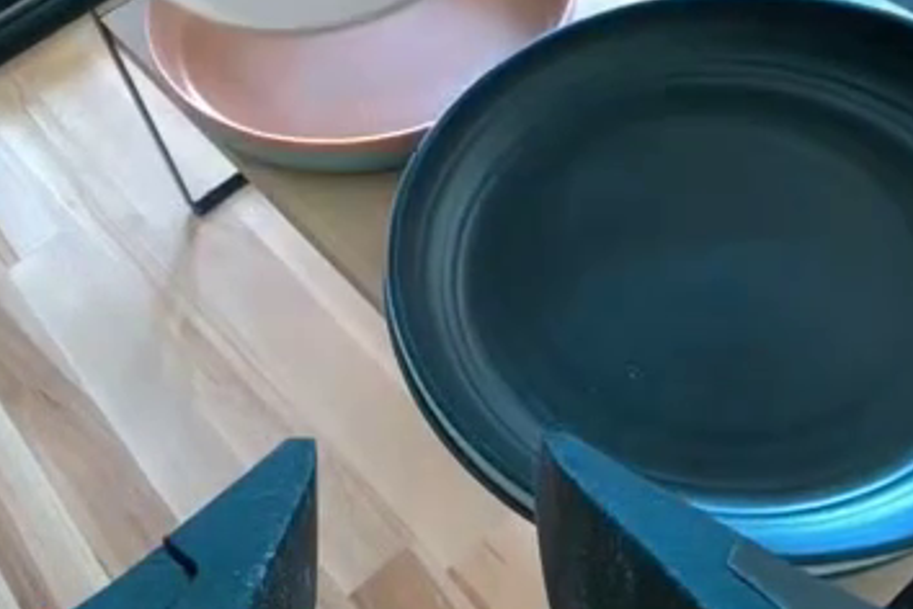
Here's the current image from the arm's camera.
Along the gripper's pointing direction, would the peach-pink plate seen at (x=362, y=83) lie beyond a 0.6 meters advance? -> No.
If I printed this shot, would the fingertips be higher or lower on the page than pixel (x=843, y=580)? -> Higher.
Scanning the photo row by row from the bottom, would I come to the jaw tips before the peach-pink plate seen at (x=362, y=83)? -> Yes.
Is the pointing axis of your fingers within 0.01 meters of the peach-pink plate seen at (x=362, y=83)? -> No.
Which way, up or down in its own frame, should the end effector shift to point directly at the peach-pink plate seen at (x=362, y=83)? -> Up.
